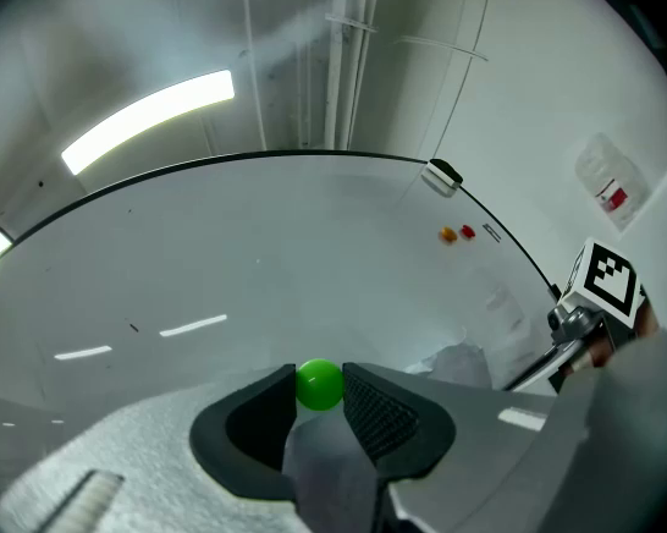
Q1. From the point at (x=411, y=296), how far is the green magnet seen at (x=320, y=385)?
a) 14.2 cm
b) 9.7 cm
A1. a

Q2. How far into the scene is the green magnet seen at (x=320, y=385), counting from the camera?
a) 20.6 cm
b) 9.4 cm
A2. b

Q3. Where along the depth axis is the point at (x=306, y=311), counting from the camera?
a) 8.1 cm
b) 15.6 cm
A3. b

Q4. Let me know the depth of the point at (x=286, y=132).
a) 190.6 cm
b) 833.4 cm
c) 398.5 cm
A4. a

